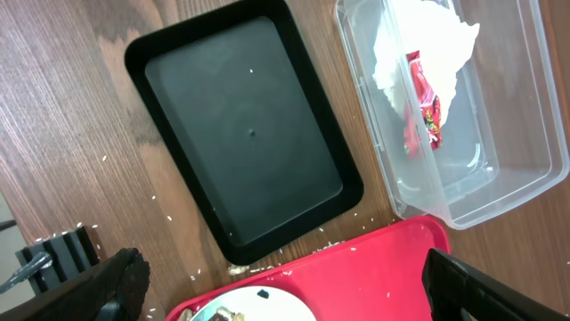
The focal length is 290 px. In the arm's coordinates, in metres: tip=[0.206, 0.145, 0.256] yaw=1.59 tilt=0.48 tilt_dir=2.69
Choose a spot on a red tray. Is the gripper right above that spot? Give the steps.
Red tray: at (354, 281)
Spot straight below the gripper: (234, 180)
Error right in the picture ≈ 0.165 m
Error up in the picture ≈ -0.143 m
Picture right, in the arm's axes = (cos(yaw), sin(yaw)) = (cos(1.59), sin(1.59)) = (-0.019, 1.000)
Picture up, in the arm's axes = (-sin(yaw), cos(yaw)) = (-1.000, -0.019)
Move = error right * picture right + error up * picture up = 0.165 * (-0.019, 1.000) + (-0.143) * (-1.000, -0.019) = (0.140, 0.168) m
Target = tip + move = (0.206, 0.145) + (0.140, 0.168) = (0.346, 0.313) m
Distance to move = sqrt(0.140^2 + 0.168^2) = 0.219 m
Lined up (within 0.02 m)? 0.219 >= 0.02, so no
